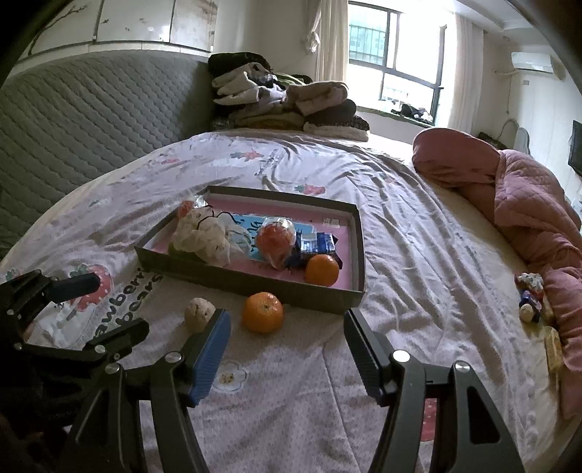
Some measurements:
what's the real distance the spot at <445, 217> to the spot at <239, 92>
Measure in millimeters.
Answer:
1307
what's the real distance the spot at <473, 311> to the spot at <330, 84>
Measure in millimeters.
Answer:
1293
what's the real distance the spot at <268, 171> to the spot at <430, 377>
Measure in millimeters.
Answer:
577
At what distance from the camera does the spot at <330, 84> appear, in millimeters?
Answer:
985
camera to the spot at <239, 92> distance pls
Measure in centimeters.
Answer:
108.3
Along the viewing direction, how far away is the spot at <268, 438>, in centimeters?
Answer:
13.3
